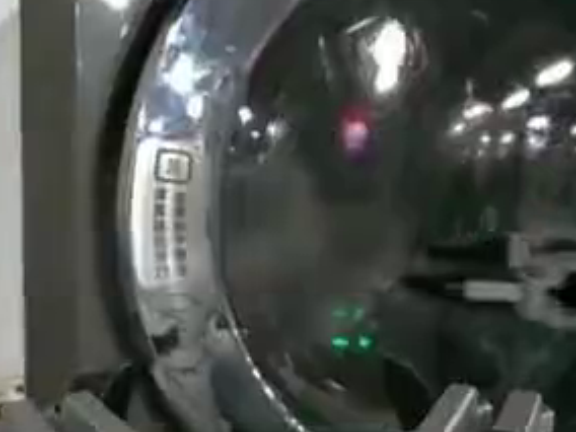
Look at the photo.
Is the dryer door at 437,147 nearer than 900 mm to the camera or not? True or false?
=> True.
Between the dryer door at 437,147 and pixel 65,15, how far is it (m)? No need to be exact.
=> Roughly 0.30 m.
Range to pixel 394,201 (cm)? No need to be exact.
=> Roughly 55 cm.
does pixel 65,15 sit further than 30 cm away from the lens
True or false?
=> True.
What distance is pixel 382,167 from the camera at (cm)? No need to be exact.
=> Roughly 55 cm.
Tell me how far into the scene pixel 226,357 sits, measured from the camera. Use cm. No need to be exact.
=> Roughly 48 cm.
